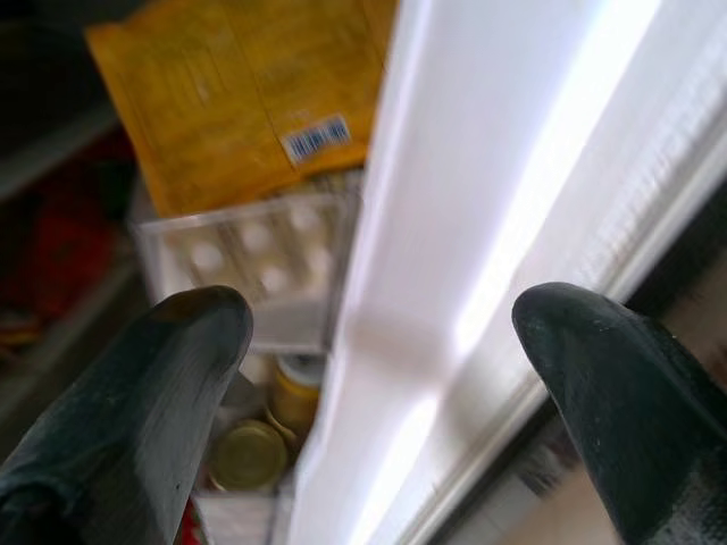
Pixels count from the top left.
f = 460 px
depth at the spot at (550, 374):
0.090 meters
range to the spot at (111, 385):
0.061 meters
the spot at (592, 305) depth:
0.082 meters
the spot at (167, 309) observed depth:
0.079 meters
the spot at (673, 408) distance from viewpoint:
0.060 meters
the spot at (575, 363) camera distance:
0.082 meters
